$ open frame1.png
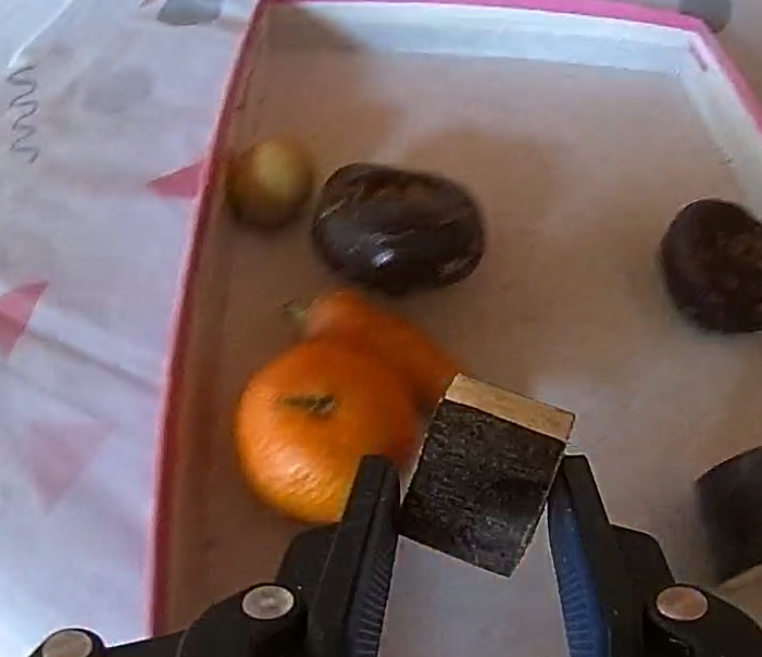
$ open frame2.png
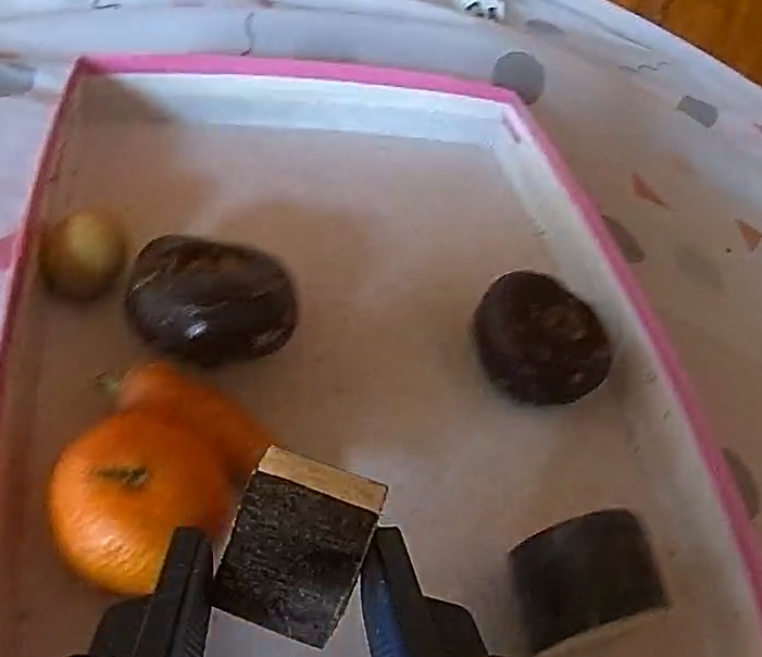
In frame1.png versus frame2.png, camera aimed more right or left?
left

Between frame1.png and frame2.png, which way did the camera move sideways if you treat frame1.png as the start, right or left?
right

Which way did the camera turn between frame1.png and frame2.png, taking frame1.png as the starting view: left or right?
right

